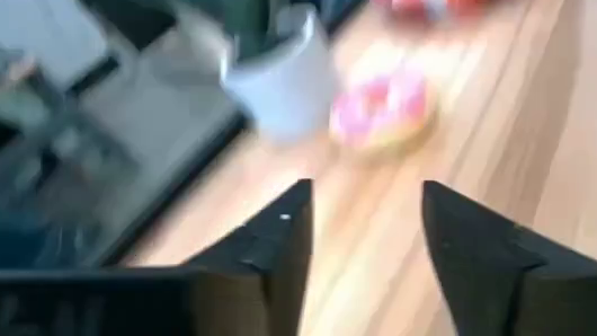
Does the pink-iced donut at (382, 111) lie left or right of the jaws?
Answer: My answer: right.
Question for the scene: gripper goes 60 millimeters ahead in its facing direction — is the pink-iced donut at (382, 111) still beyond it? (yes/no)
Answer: yes
